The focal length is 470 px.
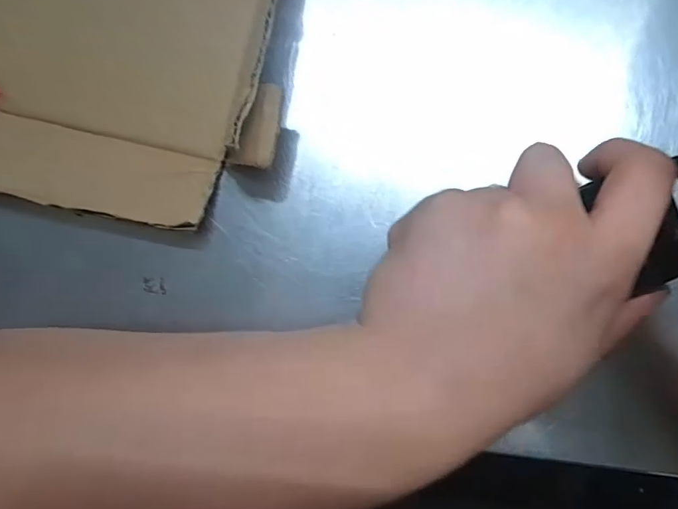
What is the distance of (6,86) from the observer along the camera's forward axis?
0.731ft

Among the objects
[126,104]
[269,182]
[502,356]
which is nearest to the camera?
[502,356]

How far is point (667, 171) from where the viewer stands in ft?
0.489

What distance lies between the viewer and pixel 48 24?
0.224 metres

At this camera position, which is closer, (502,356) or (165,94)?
(502,356)

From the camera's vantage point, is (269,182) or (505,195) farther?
(269,182)

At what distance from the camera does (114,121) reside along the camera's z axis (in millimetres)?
215

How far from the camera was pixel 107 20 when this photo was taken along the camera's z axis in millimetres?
227

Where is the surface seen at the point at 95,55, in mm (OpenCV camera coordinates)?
(-100, -84, 220)

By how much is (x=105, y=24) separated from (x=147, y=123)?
0.170 feet

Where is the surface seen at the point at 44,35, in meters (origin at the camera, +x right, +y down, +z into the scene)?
(-0.121, -0.093, 0.224)

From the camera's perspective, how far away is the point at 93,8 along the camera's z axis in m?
0.228

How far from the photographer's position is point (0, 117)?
226mm

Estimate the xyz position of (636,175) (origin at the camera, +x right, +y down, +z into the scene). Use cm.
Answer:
(10.6, -2.8, 15.1)

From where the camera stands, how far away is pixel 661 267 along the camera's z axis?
181mm

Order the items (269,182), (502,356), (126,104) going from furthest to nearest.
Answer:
(269,182) > (126,104) > (502,356)

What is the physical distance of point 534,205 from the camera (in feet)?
0.477

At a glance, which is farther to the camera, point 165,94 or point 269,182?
point 269,182

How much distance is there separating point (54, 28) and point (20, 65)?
21 millimetres

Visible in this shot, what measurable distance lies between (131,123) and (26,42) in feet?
0.187

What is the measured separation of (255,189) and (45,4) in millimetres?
115

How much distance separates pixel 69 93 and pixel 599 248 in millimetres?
219

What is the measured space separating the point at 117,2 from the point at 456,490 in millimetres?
512
